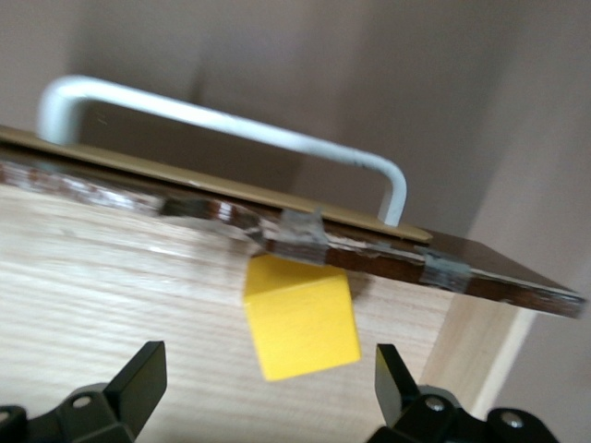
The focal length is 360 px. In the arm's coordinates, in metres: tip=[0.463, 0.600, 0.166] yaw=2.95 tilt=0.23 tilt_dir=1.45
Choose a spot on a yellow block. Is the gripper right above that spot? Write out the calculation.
Yellow block: pixel (300, 318)
Where the gripper would land: (275, 322)
Gap right in the image: about 0.013 m
Gap up in the image: about 0.001 m
Image right, in the arm's axes = (cos(yaw), sin(yaw)) = (cos(2.95), sin(2.95)) = (-0.982, 0.190)
Image up, in the arm's axes = (-sin(yaw), cos(yaw)) = (-0.190, -0.982)
Move = gap right * image right + gap up * image up = 0.013 * (-0.982, 0.190) + 0.001 * (-0.190, -0.982) = (-0.013, 0.001) m
Goal = tip + move = (0.463, 0.600) + (-0.013, 0.001) = (0.450, 0.601) m
Length of the move = sqrt((-0.013)^2 + 0.001^2) = 0.013 m
Lined up (within 0.02 m)? 0.013 < 0.02, so yes
